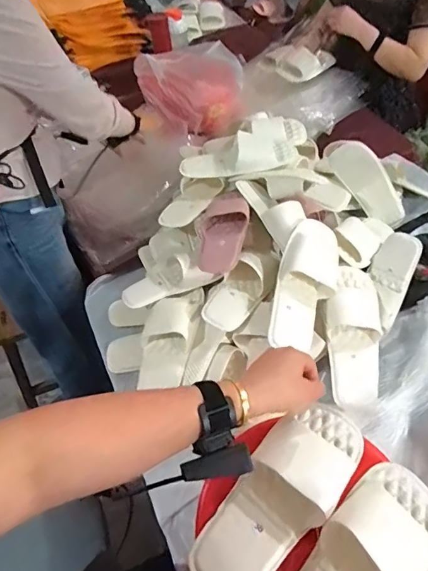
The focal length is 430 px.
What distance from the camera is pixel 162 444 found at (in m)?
0.400

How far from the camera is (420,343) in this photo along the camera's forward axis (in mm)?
832

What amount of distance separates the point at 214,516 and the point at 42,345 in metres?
0.693

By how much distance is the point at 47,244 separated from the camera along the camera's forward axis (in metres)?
0.971

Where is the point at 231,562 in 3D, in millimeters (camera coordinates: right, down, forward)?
(19, 287, 455)

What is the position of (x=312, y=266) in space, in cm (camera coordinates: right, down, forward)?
(18.5, -3.6, 79.8)

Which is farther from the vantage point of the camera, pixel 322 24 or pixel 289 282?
pixel 322 24

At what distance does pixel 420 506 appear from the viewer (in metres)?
0.467

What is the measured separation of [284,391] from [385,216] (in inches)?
27.59

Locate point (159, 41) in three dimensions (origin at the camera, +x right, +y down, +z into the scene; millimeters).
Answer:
(-187, -843, 1451)

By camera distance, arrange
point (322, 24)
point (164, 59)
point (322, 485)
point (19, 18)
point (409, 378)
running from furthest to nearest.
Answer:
1. point (322, 24)
2. point (164, 59)
3. point (409, 378)
4. point (19, 18)
5. point (322, 485)

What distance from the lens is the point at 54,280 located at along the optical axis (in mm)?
1031

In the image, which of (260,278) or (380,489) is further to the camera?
(260,278)

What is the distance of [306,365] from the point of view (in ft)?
1.652

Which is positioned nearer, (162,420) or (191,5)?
(162,420)

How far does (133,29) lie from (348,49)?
0.787 metres

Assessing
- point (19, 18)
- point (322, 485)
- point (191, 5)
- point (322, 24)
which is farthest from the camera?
point (191, 5)

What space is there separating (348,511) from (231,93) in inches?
48.50

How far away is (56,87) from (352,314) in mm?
694

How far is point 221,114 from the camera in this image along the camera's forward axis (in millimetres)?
1322

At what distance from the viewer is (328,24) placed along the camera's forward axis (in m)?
1.376

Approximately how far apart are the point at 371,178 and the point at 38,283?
82.4 centimetres

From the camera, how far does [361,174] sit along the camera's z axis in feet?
3.373
